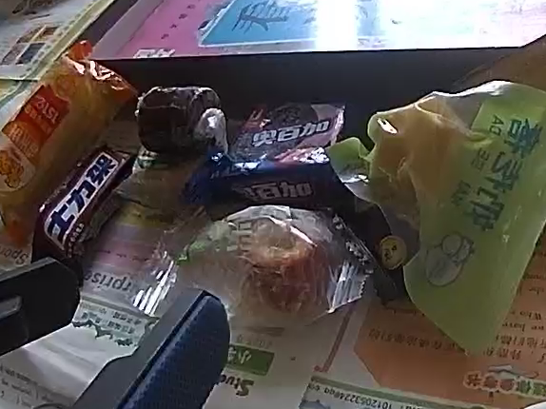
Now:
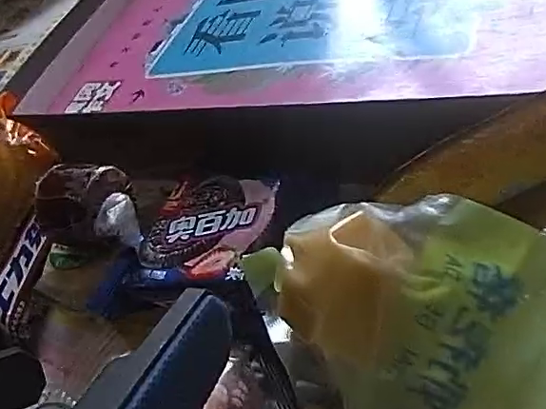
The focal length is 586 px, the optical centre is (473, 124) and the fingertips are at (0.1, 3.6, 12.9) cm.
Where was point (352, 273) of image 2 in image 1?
[432, 129]
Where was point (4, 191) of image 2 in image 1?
[84, 119]
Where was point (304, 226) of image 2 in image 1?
[387, 111]
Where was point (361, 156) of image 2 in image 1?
[405, 90]
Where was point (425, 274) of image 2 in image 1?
[478, 131]
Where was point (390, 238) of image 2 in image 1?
[455, 107]
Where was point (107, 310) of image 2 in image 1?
[195, 200]
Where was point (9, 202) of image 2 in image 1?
[87, 129]
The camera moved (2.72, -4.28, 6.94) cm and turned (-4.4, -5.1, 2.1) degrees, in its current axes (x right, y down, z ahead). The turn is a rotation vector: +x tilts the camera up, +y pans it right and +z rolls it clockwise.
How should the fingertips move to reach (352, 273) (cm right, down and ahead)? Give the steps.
In image 1: (432, 129)
Lens distortion: small
Without the rotation = (432, 129) rotated by (4.4, 5.1, -2.1) degrees = (484, 85)
Shift in y = 85 - 273 = -188 px
Pixels from centre = 85 - 124 = -39 px
Depth = (focal length · move down - pixels from centre · move ahead) / shift = (586 · (-4.28) - (-39) · 6.94) / (-188) = (-2508.08 - (-270.66)) / (-188) = -2237.42 / (-188) = 11.9 cm
Right of the camera ≈ -2.5 cm
Down from the camera ≈ 3.2 cm
Offset = (right, down, depth) - fingertips = (-2.5, 3.2, 11.9) - (0.1, 3.6, 12.9) = (-2.6, -0.4, -1.0) cm
If I closed now, would that point be between the fingertips? maybe
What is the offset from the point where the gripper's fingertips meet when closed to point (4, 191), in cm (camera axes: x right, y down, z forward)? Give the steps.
In image 1: (84, 119)
Lens distortion: too large to triangulate
Depth ≈ 18.3 cm
Right of the camera ≈ -19.4 cm
Down from the camera ≈ 2.8 cm
Offset = (right, down, depth) - fingertips = (-19.4, 2.8, 18.3) - (0.1, 3.6, 12.9) = (-19.5, -0.8, 5.4) cm
If I closed now, would that point be between the fingertips? no
